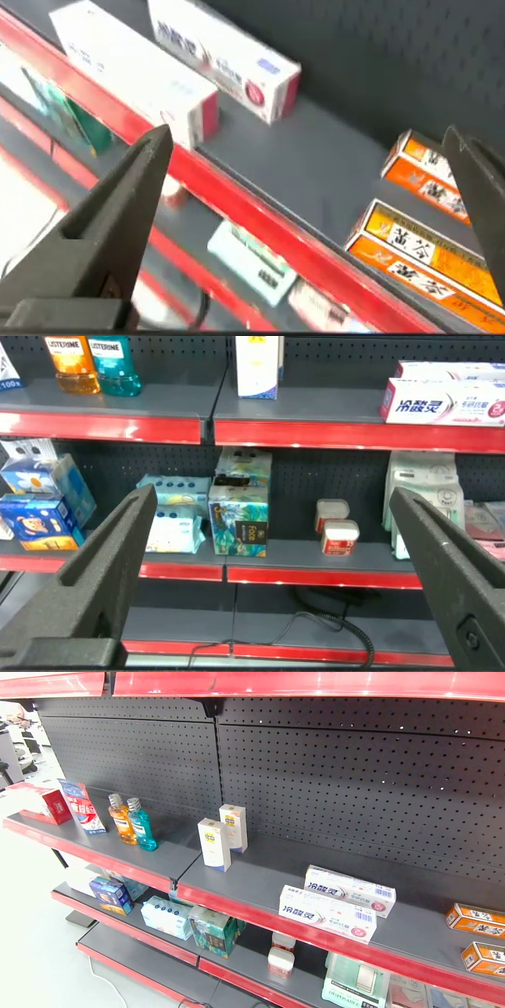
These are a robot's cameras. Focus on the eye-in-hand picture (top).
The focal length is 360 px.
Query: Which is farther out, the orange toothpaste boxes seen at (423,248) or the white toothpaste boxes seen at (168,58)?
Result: the white toothpaste boxes
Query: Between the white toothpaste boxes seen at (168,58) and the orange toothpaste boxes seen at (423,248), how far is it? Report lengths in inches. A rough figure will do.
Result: around 11 in
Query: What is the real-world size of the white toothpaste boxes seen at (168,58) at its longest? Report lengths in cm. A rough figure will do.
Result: around 20 cm
